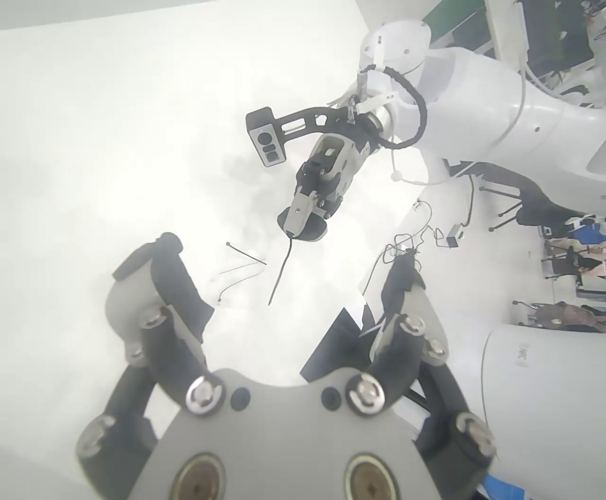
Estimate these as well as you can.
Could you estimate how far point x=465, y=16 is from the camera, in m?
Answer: Approximately 1.673 m.
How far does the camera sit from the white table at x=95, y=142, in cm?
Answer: Somewhere near 26.7 cm.
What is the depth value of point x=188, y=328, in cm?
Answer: Approximately 8.3 cm.
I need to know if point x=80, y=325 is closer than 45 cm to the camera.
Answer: yep
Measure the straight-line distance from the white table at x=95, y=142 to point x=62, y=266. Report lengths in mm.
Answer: approx 157 mm
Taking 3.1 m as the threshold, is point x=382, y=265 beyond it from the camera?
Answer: nope
